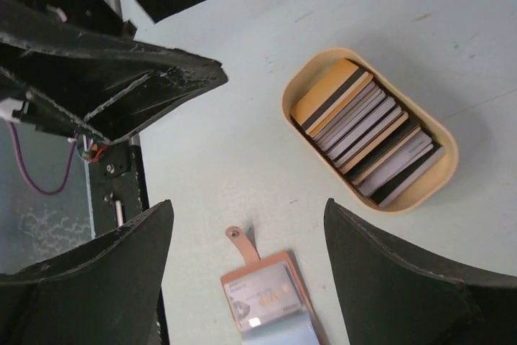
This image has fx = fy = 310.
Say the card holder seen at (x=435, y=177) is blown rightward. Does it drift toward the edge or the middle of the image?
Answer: The edge
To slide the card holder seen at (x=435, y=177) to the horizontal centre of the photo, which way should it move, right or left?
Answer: Left
